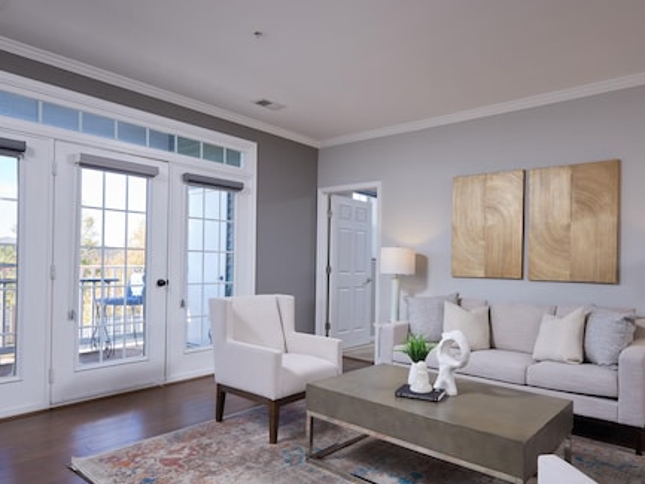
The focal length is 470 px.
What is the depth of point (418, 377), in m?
2.59
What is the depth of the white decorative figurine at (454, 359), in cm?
257.2
